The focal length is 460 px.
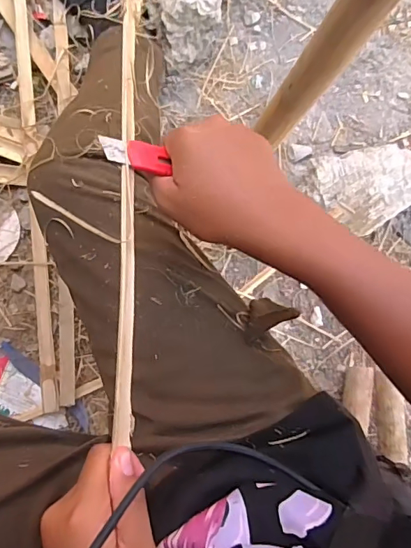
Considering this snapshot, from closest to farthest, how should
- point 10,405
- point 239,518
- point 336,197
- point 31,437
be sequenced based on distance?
point 239,518 < point 31,437 < point 10,405 < point 336,197

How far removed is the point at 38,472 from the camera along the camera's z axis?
1.092ft

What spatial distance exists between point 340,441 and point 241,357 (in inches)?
3.91

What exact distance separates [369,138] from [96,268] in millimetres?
650

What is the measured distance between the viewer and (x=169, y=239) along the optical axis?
1.413 ft

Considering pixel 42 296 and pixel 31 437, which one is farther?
pixel 42 296

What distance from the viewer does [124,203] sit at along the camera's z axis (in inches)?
13.42

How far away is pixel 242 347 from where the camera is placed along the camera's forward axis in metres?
0.396

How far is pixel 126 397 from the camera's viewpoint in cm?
32.4

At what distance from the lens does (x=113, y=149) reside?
13.26 inches

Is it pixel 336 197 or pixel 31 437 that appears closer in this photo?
pixel 31 437

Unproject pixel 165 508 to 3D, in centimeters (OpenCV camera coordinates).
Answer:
(-3.1, 16.5, 32.0)

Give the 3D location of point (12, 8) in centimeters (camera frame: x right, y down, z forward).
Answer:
(-32.6, -44.5, 74.0)

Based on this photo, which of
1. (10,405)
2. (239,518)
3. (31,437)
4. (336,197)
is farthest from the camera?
(336,197)

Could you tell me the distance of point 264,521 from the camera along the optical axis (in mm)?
308

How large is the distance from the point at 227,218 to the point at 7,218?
1.628 feet

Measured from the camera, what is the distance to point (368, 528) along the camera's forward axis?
31.7 centimetres

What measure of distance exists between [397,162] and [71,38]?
1.896 ft

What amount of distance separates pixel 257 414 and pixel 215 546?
0.109 meters

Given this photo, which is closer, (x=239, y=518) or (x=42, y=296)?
(x=239, y=518)

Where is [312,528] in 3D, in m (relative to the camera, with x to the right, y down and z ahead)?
(0.065, 0.162, 0.305)

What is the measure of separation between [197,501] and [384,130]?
30.26 inches

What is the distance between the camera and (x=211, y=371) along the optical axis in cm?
38.4
